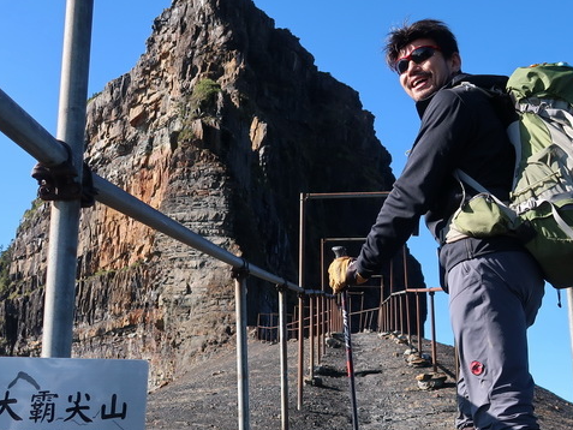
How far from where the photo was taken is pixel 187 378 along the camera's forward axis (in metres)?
16.1

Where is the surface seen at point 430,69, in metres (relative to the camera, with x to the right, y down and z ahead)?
(0.57, -0.58, 2.79)

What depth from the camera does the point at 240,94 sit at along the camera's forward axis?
39016 mm

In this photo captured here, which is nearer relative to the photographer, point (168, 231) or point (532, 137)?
point (532, 137)

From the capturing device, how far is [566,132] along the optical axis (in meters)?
2.31

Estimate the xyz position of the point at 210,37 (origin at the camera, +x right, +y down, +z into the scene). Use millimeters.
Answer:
(-4284, -10132, 41563)

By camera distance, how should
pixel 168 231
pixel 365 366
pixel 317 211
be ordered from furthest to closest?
pixel 317 211 → pixel 365 366 → pixel 168 231

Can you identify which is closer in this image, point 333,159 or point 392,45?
point 392,45

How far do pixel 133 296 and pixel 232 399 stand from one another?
80.4 ft

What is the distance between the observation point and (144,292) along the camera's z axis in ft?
106

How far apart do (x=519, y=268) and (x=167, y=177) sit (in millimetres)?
30909

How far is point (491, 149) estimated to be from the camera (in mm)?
2431

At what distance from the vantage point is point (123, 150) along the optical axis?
127ft

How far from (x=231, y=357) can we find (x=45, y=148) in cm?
1856

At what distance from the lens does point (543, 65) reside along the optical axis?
2485 millimetres

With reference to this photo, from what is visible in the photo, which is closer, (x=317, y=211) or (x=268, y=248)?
(x=268, y=248)

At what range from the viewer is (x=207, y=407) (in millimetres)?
8339

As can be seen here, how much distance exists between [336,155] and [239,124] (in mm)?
16818

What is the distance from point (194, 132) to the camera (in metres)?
32.8

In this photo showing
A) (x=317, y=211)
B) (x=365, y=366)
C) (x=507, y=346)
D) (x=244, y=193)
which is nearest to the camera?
(x=507, y=346)

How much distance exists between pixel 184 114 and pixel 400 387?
2719cm

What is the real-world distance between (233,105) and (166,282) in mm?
11690

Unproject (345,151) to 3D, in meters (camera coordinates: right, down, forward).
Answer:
(4.48, -4.72, 53.04)
